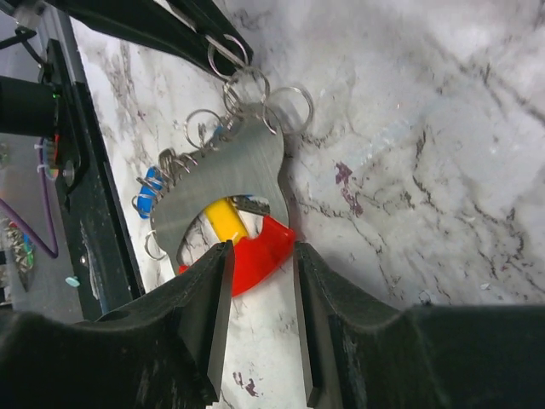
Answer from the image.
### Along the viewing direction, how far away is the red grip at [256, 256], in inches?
6.9

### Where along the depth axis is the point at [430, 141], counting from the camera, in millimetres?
123

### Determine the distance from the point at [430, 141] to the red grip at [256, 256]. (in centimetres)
9.9

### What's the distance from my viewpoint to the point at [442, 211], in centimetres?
12.1

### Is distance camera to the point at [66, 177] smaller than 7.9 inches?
No.

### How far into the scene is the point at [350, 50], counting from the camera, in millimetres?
144

